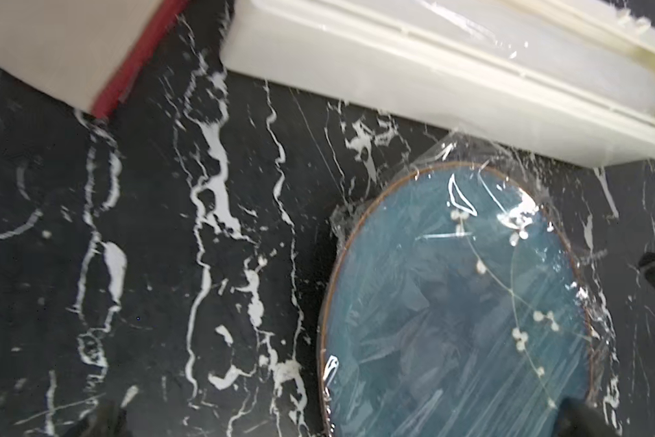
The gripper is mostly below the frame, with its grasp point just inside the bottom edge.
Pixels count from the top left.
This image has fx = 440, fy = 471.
- On which side, left or right, of the fingers is the plastic wrap near <461, 333>?
= right
- Would the gripper still be short of the plastic wrap near <461, 333> after advancing 70 millimetres in the direction it points?
= Yes
